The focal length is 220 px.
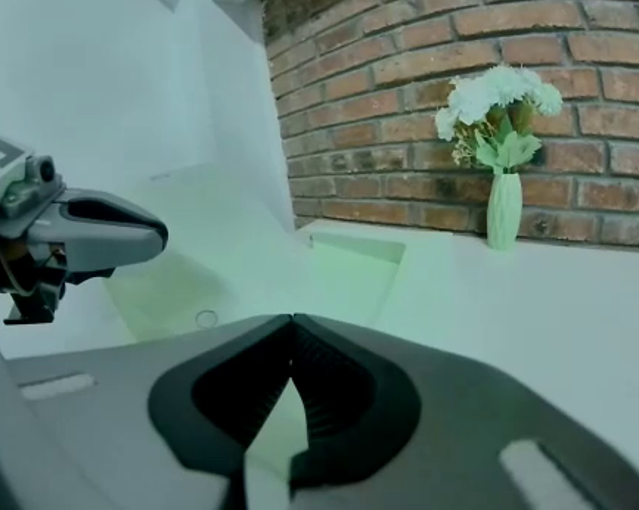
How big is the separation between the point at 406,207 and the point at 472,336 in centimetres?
29.9

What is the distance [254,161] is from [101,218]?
0.461m

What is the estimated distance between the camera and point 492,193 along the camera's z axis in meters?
0.307

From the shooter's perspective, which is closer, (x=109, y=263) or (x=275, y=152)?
(x=109, y=263)

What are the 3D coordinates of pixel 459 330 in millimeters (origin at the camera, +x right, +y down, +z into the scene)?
(153, 88, 230)

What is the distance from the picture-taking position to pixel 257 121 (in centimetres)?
50.8

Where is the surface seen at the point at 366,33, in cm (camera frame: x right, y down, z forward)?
(11.2, -43.6, 30.9)

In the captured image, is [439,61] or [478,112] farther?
[439,61]

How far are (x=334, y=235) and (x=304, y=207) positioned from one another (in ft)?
0.894

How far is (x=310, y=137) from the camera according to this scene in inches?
19.98

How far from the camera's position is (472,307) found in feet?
0.830

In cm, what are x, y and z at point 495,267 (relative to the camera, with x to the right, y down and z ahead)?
(26.4, 3.0, 30.1)

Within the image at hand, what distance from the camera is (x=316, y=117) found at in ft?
1.542

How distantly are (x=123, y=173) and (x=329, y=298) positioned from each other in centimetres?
57.0

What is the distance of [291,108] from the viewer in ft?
1.633

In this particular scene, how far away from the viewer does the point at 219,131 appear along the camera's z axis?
447mm

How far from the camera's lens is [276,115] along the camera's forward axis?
536mm

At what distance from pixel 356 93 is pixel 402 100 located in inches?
4.06

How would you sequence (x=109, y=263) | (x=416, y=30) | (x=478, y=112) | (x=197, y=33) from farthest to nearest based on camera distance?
(x=197, y=33) → (x=416, y=30) → (x=478, y=112) → (x=109, y=263)

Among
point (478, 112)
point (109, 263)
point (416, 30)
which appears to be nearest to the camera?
point (109, 263)

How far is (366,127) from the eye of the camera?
417mm

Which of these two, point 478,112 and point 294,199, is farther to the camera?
point 294,199

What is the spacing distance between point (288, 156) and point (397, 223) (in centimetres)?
34.6
